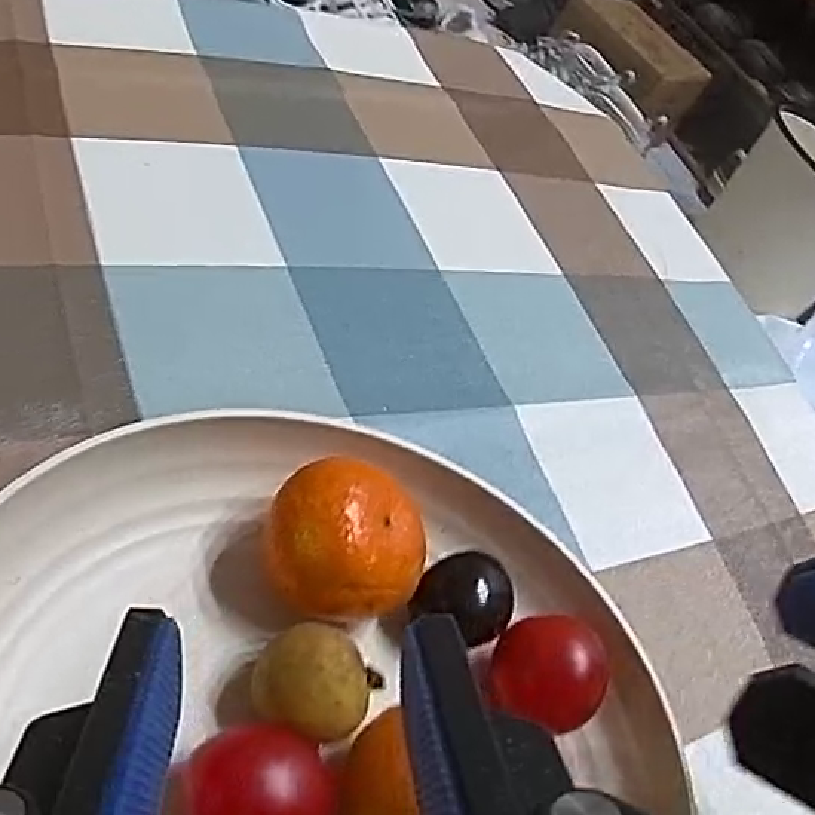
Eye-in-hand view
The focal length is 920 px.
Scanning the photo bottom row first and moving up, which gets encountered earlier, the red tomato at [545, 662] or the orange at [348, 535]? the red tomato
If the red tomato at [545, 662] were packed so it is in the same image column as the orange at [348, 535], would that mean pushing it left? yes
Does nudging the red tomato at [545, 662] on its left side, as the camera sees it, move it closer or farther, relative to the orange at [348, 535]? farther
